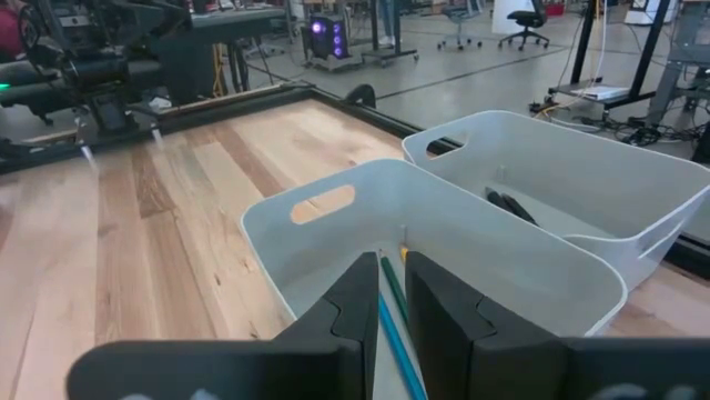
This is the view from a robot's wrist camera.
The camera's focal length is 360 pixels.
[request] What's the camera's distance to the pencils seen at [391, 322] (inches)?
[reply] 10.0
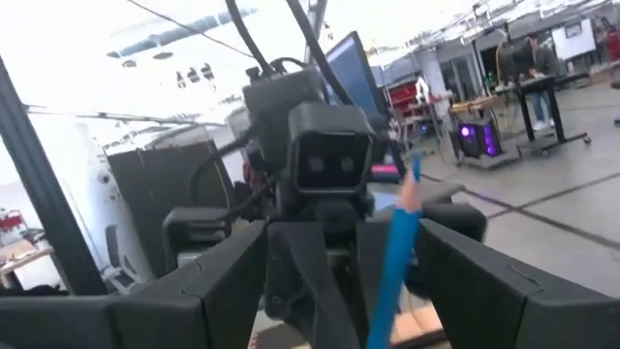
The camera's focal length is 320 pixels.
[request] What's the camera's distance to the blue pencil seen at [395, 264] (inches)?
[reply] 3.9
